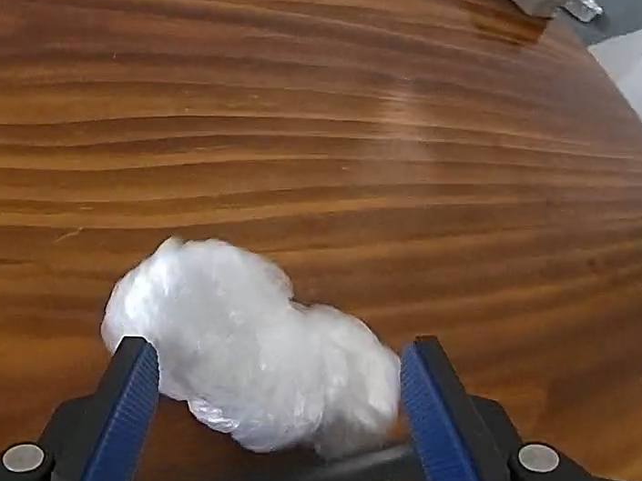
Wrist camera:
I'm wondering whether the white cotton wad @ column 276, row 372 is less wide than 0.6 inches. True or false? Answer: False
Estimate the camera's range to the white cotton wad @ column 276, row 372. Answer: 12.6 centimeters
